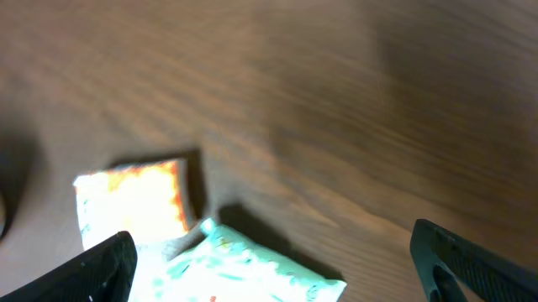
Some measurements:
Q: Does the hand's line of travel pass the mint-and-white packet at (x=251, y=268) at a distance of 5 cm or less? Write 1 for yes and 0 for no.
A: 0
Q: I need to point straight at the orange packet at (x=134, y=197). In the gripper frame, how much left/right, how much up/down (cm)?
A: Left: 8.8 cm, down: 3.3 cm
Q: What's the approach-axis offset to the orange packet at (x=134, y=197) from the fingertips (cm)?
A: 8.0 cm
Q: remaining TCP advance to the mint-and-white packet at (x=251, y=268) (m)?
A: 0.063 m
